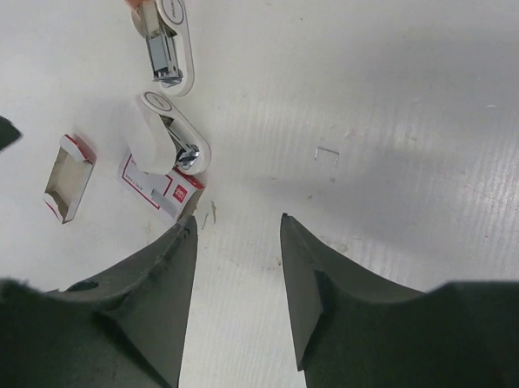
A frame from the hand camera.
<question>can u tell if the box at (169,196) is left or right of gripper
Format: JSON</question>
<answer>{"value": "left"}</answer>
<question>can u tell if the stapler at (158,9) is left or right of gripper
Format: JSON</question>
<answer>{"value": "left"}</answer>
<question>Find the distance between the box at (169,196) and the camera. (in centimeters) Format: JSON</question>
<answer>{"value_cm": 23.6}</answer>
